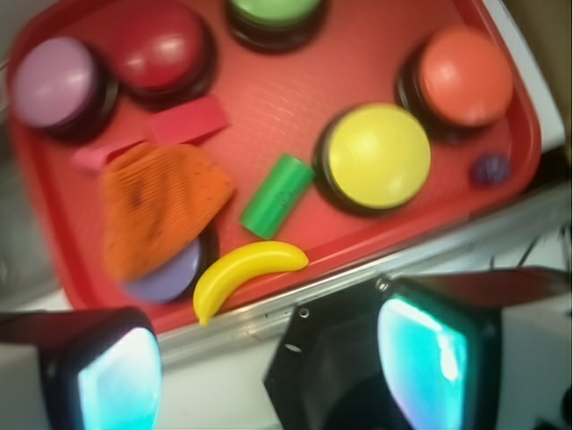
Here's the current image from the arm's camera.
est. distance the spot at pixel (440, 77) to the spot at pixel (165, 184) (cm) ... 19.8
measured depth of the spot at pixel (440, 77) (cm) ... 19.7
distance to the spot at pixel (232, 223) minus distance to the spot at pixel (165, 184) (cm) ... 6.0
depth at the spot at pixel (143, 24) (cm) ... 20.6
